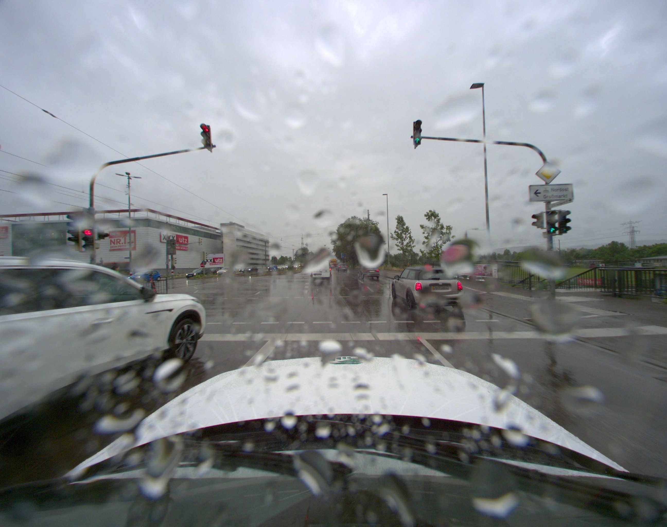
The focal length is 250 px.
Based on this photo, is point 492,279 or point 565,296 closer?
point 565,296

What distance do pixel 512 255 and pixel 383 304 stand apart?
536 centimetres

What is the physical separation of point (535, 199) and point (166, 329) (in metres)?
11.4

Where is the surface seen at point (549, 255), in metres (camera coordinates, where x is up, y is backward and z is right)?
(0.22, -9.03, 7.64)

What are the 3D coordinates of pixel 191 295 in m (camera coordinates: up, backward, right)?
(-0.53, -4.05, -2.38)

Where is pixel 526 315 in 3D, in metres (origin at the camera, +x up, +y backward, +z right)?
(-1.44, -6.88, 5.19)

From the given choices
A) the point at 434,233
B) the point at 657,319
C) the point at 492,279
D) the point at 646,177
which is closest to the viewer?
the point at 657,319

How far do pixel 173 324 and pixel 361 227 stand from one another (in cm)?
6703

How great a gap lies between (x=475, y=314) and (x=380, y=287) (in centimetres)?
1627

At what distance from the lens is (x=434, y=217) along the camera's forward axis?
25.7 meters

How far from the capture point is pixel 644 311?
6.52 m

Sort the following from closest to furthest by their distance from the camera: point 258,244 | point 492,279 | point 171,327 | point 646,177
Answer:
point 171,327, point 646,177, point 492,279, point 258,244

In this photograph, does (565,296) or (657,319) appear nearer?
(657,319)

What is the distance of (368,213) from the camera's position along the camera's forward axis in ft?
174

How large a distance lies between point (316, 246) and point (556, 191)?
14.6 metres

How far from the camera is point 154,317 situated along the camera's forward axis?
10.9ft

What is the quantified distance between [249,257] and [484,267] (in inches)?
1099

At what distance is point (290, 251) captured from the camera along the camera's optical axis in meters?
35.3

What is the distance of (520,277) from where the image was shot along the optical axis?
488 inches

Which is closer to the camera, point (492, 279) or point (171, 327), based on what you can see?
point (171, 327)

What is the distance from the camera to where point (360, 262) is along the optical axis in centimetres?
5905

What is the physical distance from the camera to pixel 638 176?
25.2 feet

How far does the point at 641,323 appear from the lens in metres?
5.59
